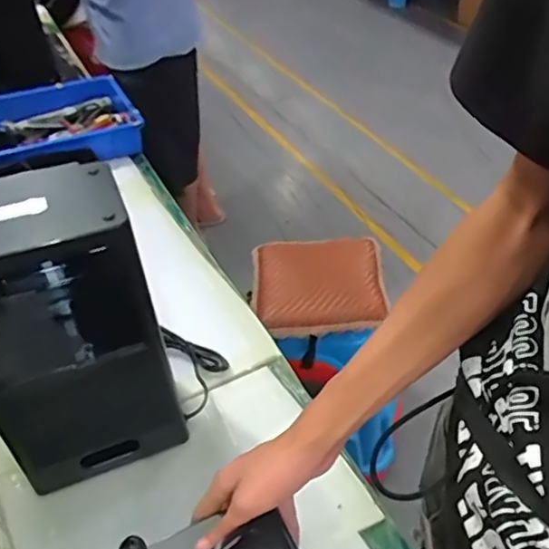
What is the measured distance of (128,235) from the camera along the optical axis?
607 mm

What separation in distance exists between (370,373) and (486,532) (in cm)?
13.6

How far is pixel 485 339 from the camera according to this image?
45.7 cm

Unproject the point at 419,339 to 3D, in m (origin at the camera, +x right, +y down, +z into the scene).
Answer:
(0.111, 0.050, 0.454)

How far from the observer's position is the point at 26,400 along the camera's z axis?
669 mm

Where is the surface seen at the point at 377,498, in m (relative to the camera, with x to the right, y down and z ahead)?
(0.126, 0.274, 0.728)

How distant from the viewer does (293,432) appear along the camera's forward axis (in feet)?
1.60

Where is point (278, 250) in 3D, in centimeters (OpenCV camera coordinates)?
(1.2, -5.5, 142.2)

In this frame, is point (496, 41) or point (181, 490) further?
point (181, 490)

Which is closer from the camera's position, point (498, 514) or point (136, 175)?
point (498, 514)

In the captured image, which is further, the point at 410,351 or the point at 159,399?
the point at 159,399

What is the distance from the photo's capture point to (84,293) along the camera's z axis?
628 mm

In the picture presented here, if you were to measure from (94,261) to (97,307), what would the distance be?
0.211 ft

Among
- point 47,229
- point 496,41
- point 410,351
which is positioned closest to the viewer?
point 496,41

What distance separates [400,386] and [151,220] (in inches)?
36.30

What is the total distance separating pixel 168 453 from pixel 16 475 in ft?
0.61

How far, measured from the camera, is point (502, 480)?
391 millimetres

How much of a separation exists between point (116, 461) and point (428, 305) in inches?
20.05

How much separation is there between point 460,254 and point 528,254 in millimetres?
48

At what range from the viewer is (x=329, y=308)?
1278 millimetres

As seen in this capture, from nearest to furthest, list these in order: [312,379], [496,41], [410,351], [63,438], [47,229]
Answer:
[496,41], [410,351], [47,229], [63,438], [312,379]

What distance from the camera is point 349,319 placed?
4.075 feet

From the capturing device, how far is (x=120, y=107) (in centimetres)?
152.0
